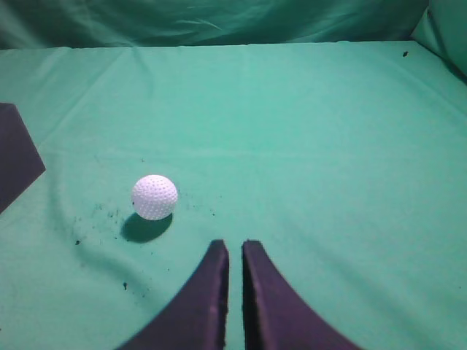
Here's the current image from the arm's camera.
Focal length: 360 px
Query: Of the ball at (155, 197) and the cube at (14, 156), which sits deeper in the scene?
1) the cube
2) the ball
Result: 1) the cube
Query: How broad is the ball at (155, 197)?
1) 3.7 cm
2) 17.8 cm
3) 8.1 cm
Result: 1) 3.7 cm
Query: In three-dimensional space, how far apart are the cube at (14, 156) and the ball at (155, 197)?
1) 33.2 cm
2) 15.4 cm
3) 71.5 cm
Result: 2) 15.4 cm
